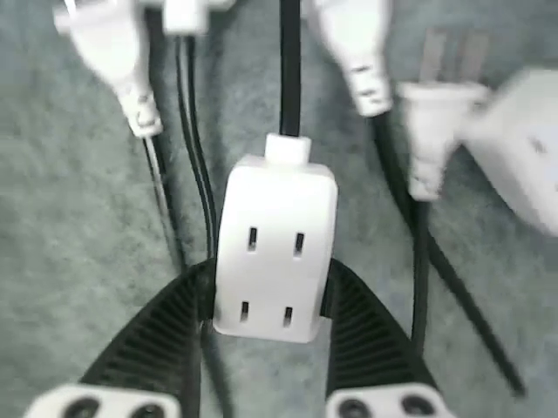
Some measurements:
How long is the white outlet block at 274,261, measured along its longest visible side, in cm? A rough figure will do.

6 cm or so.

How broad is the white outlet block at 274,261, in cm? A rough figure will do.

Around 3 cm across.

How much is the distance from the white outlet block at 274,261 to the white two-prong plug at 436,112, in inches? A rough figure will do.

Roughly 3 in in a straight line.

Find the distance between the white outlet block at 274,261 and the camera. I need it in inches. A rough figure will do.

About 4 in from the camera.

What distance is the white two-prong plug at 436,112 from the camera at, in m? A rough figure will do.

Close to 0.13 m.

